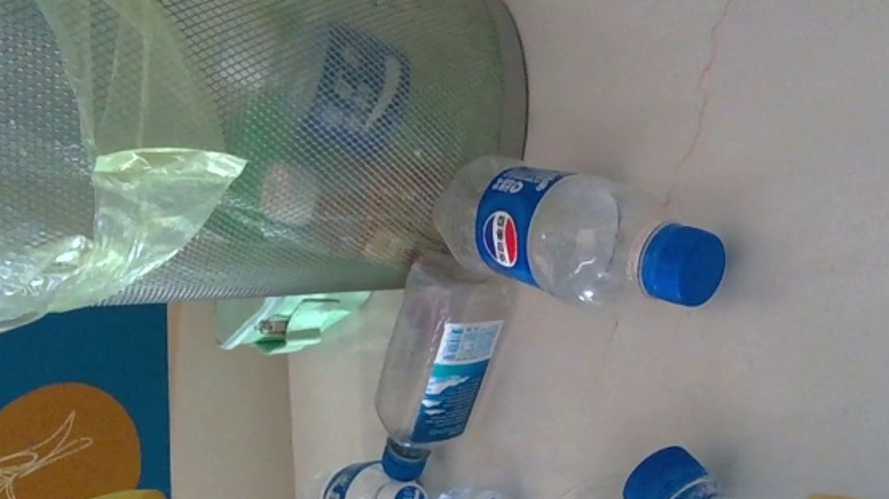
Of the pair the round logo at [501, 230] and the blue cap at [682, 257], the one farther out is the round logo.
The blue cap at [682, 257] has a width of 1.3 in.
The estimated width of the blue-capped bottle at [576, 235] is 2.1 in.
